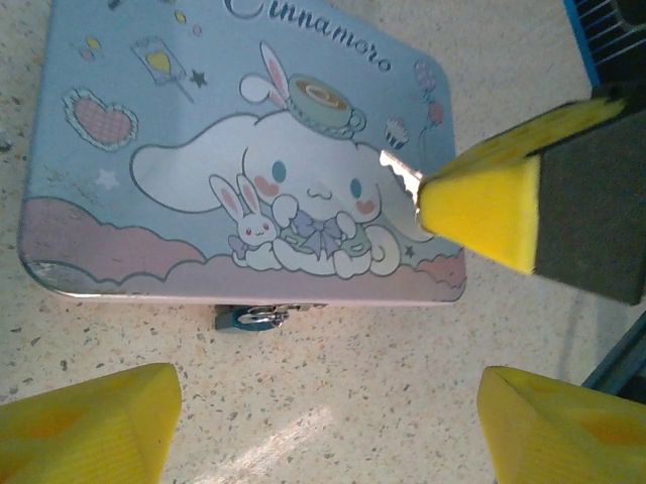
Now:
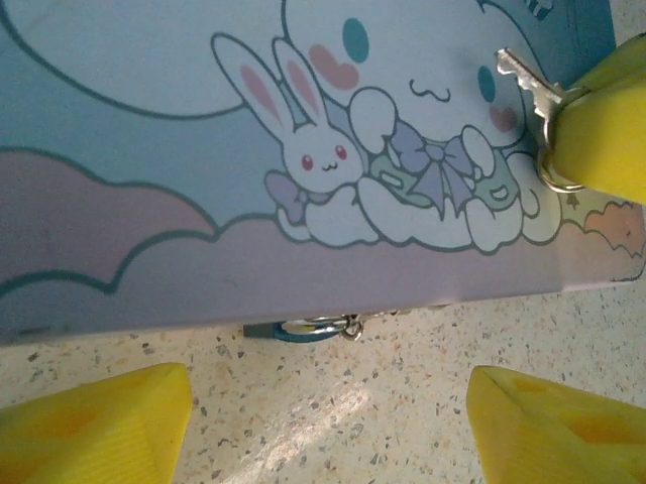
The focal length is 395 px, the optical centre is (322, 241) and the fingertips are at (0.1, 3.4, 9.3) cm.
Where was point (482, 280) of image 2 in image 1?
[340, 293]
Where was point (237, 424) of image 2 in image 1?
[206, 385]
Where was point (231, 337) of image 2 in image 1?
[207, 329]
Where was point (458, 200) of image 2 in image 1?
[329, 250]
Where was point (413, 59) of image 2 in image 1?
[311, 178]
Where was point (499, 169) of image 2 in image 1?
[358, 234]
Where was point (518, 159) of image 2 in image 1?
[373, 229]
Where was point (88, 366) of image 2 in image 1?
[117, 338]
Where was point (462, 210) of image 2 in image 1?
[331, 256]
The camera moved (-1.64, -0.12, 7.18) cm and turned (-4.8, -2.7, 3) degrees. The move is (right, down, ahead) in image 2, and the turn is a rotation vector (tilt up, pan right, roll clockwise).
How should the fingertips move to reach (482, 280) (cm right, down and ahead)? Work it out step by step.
Same point in image 1: (340, 293)
Lens distortion: small
Without the rotation = (340, 293) rotated by (4.8, 2.7, -3) degrees = (360, 258)
Disparity in x = 360 - 482 = -122 px
Pixels from centre = 360 - 322 = 38 px
Depth = (focal length · move right - pixels from centre · move ahead) / disparity = (395 · (-1.64) - 38 · 7.18) / (-122) = (-647.8 - 272.84) / (-122) = -920.64 / (-122) = 7.5 cm
Right of the camera = (x - centre x) · depth / focal length = (482 - 322) · 7.5 / 395 = 3.0 cm
Down from the camera = (y - centre y) · depth / focal length = (280 - 241) · 7.5 / 395 = 0.7 cm
Offset = (right, down, depth) - fingertips = (3.0, 0.7, 7.5) - (0.1, 3.4, 9.3) = (2.9, -2.7, -1.8) cm
Is that point where the fingertips would close? no
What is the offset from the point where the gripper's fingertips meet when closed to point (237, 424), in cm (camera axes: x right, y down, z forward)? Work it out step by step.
Same point in image 1: (206, 385)
Lens distortion: small
Without the rotation = (206, 385) rotated by (4.8, 2.7, -3) degrees = (235, 352)
Disparity in y = 352 - 424 = -72 px
Pixels from centre = 352 - 241 = 111 px
Depth = (focal length · move down - pixels from centre · move ahead) / disparity = (395 · (-0.12) - 111 · 7.18) / (-72) = (-47.4 - 796.98) / (-72) = -844.38 / (-72) = 11.7 cm
Right of the camera = (x - centre x) · depth / focal length = (237 - 322) · 11.7 / 395 = -2.5 cm
Down from the camera = (y - centre y) · depth / focal length = (424 - 241) · 11.7 / 395 = 5.4 cm
Offset = (right, down, depth) - fingertips = (-2.5, 5.4, 11.7) - (0.1, 3.4, 9.3) = (-2.6, 2.0, 2.4) cm
Is that point where the fingertips would close? no
